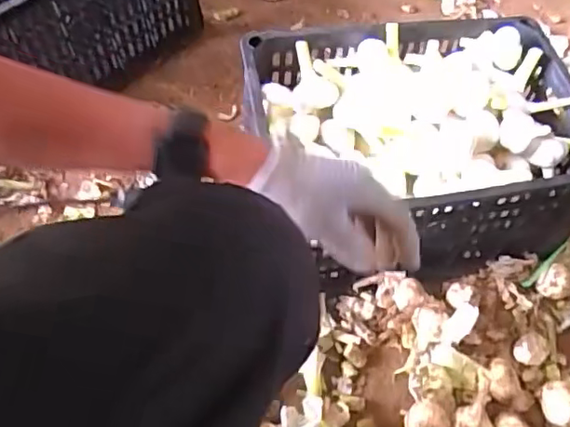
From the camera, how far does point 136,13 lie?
38.76 inches

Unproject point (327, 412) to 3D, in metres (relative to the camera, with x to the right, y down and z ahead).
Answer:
(0.057, 0.248, 0.732)

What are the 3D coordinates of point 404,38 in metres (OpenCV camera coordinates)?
(0.180, -0.260, 0.840)

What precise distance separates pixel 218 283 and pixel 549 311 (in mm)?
680

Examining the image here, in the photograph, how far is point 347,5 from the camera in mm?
1195

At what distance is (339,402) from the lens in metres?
0.750

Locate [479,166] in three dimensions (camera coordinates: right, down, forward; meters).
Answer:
(0.252, -0.061, 0.724)

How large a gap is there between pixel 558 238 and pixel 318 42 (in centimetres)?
45.4

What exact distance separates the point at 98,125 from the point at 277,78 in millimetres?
427

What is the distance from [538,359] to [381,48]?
482mm

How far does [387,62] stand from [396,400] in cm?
46.5

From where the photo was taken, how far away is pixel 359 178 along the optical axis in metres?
0.456

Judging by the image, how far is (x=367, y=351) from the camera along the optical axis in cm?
78.9

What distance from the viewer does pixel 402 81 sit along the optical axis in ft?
2.669

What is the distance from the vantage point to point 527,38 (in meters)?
0.851

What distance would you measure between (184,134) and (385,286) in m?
0.461

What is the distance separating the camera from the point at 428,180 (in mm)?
746

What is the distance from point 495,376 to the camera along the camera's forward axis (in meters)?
0.720
